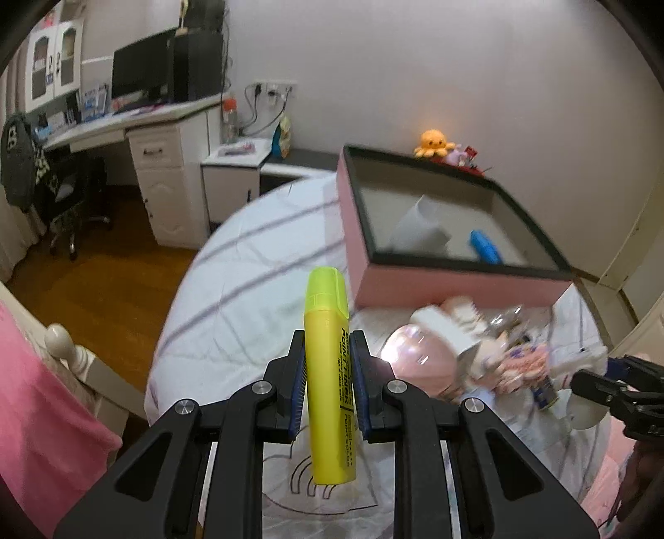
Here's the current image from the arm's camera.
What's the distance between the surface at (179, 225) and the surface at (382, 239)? 117.7 centimeters
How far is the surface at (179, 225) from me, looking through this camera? 111.7 centimeters
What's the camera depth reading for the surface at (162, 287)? 102.6 centimeters
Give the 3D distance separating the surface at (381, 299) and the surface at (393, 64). 134.3 centimeters
